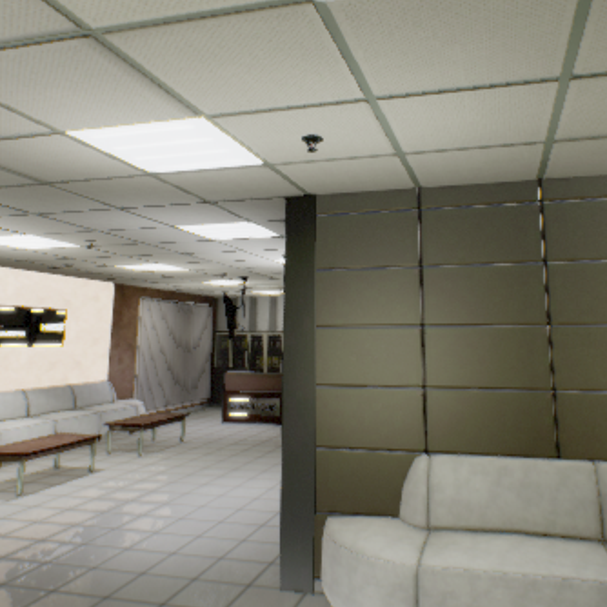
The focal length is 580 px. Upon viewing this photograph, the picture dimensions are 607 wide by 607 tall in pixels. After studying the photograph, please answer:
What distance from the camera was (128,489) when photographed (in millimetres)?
8501

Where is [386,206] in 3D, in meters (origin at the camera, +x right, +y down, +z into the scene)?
(0.74, -0.88, 5.02)

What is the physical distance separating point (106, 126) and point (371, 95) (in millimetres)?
1688

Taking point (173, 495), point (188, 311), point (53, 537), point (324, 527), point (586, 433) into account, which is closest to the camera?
point (586, 433)

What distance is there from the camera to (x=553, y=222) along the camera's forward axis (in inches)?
179

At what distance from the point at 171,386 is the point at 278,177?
12.4 meters

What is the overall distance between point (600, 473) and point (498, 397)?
0.86 metres

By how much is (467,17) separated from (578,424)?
3.38 m

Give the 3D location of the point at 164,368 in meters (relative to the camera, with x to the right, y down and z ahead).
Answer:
(-3.56, 1.56, 15.87)

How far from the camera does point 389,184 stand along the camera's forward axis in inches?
189

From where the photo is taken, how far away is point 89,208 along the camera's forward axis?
5.89m

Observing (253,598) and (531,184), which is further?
(253,598)

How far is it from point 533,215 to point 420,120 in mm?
1782

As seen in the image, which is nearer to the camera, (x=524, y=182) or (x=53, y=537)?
(x=524, y=182)

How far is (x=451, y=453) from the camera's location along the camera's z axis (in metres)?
4.75

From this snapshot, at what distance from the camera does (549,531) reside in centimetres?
425

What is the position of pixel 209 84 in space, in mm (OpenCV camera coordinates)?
(-476, -1137, 2904)

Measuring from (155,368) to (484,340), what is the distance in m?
11.9

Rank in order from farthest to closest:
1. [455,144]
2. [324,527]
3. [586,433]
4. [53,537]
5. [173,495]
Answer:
[173,495] > [53,537] > [324,527] > [586,433] > [455,144]

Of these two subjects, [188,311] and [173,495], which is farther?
[188,311]

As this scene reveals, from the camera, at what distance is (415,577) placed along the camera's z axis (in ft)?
13.0

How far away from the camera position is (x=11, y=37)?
2.48 meters

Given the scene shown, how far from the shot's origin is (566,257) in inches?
178
